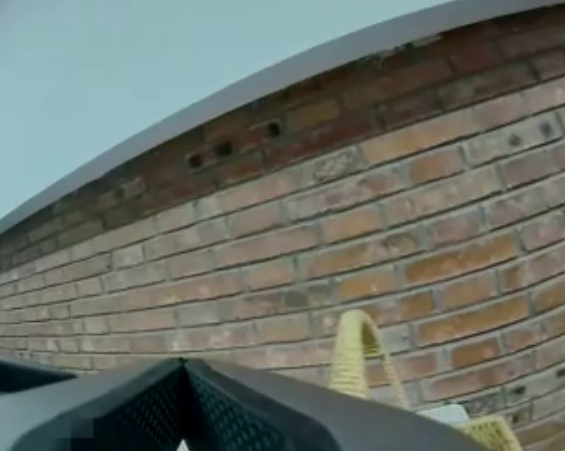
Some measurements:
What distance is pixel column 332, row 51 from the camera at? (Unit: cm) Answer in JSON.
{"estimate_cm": 46.3}
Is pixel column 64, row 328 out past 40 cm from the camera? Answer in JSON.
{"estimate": true}
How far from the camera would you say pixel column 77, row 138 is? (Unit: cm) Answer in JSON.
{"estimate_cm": 53.0}
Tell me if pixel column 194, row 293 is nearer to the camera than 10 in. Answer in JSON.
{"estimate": false}
